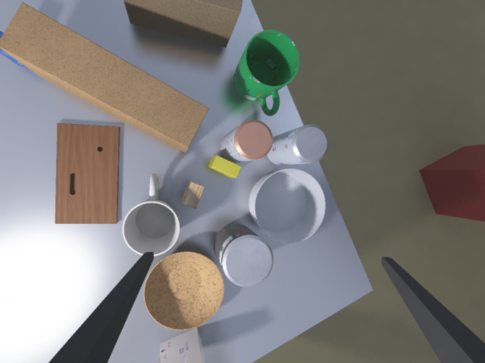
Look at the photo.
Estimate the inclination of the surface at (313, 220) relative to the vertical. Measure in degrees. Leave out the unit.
6
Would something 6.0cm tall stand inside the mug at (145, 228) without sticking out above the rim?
Yep.
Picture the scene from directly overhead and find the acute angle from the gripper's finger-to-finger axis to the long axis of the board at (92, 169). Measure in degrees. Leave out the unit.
89
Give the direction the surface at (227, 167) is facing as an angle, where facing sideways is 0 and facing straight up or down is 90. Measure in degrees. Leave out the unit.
89
